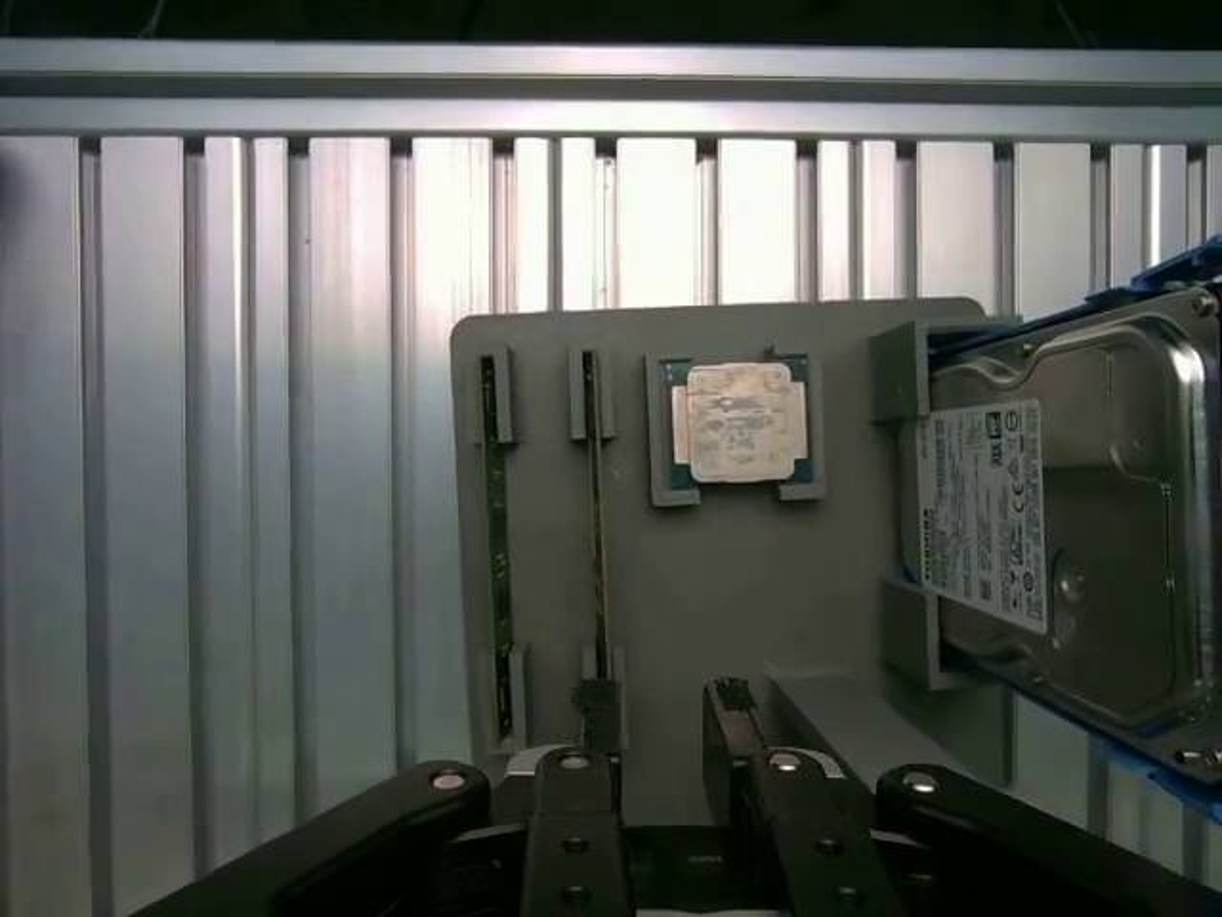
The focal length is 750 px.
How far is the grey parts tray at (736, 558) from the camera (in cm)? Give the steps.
True size ≈ 16.6 cm
Edge pixels: (464, 576), (897, 553)
Size in pixels = √((897 - 464)² + (576 - 553)²) = 434 px
Depth = focal length × true size / size in pixels = 750 × 16.6 / 434 = 28.7 cm
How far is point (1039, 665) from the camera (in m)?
0.199
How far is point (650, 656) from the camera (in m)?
0.287
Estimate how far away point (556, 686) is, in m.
0.285
